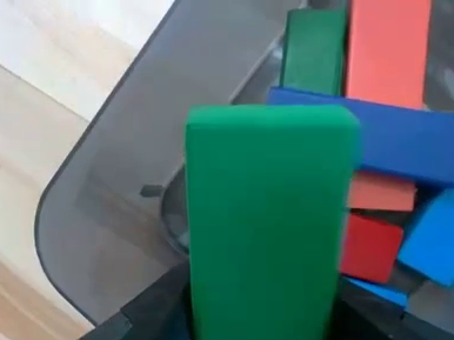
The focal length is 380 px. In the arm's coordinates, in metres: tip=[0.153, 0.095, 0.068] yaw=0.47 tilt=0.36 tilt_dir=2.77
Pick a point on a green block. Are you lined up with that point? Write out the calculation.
Green block: at (271, 235)
Going straight down, the gripper lands at: (251, 279)
Offset right in the picture: about 0.008 m
Offset up in the picture: about 0.016 m
Picture right, in the arm's axes = (cos(yaw), sin(yaw)) = (cos(0.47), sin(0.47)) = (0.892, 0.453)
Picture up, in the arm's axes = (-sin(yaw), cos(yaw)) = (-0.453, 0.892)
Move = offset right * picture right + offset up * picture up = 0.008 * (0.892, 0.453) + 0.016 * (-0.453, 0.892) = (0.000, 0.018) m
Target = tip + move = (0.153, 0.095) + (0.000, 0.018) = (0.153, 0.113) m
Distance to move = sqrt(0.000^2 + 0.018^2) = 0.018 m
Lined up (within 0.02 m)? 0.018 < 0.02, so yes
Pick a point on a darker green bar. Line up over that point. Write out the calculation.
Darker green bar: at (315, 53)
Going straight down, the gripper lands at: (251, 279)
Offset right in the picture: about 0.017 m
Offset up in the picture: about 0.079 m
Picture right, in the arm's axes = (cos(yaw), sin(yaw)) = (cos(0.47), sin(0.47)) = (0.892, 0.453)
Picture up, in the arm's axes = (-sin(yaw), cos(yaw)) = (-0.453, 0.892)
Move = offset right * picture right + offset up * picture up = 0.017 * (0.892, 0.453) + 0.079 * (-0.453, 0.892) = (-0.021, 0.078) m
Target = tip + move = (0.153, 0.095) + (-0.021, 0.078) = (0.132, 0.173) m
Distance to move = sqrt((-0.021)^2 + 0.078^2) = 0.081 m
Lined up already (within 0.02 m)? 0.081 >= 0.02, so no
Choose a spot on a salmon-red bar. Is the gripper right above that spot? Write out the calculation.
Salmon-red bar: at (388, 53)
Going straight down, the gripper lands at: (251, 279)
Offset right in the picture: about 0.045 m
Offset up in the picture: about 0.077 m
Picture right, in the arm's axes = (cos(yaw), sin(yaw)) = (cos(0.47), sin(0.47)) = (0.892, 0.453)
Picture up, in the arm's axes = (-sin(yaw), cos(yaw)) = (-0.453, 0.892)
Move = offset right * picture right + offset up * picture up = 0.045 * (0.892, 0.453) + 0.077 * (-0.453, 0.892) = (0.005, 0.089) m
Target = tip + move = (0.153, 0.095) + (0.005, 0.089) = (0.158, 0.184) m
Distance to move = sqrt(0.005^2 + 0.089^2) = 0.089 m
Lined up (within 0.02 m)? 0.089 >= 0.02, so no
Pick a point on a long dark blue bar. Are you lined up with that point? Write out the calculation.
Long dark blue bar: at (386, 139)
Going straight down, the gripper lands at: (251, 279)
Offset right in the picture: about 0.043 m
Offset up in the picture: about 0.042 m
Picture right, in the arm's axes = (cos(yaw), sin(yaw)) = (cos(0.47), sin(0.47)) = (0.892, 0.453)
Picture up, in the arm's axes = (-sin(yaw), cos(yaw)) = (-0.453, 0.892)
Move = offset right * picture right + offset up * picture up = 0.043 * (0.892, 0.453) + 0.042 * (-0.453, 0.892) = (0.019, 0.057) m
Target = tip + move = (0.153, 0.095) + (0.019, 0.057) = (0.172, 0.152) m
Distance to move = sqrt(0.019^2 + 0.057^2) = 0.060 m
Lined up (within 0.02 m)? 0.060 >= 0.02, so no
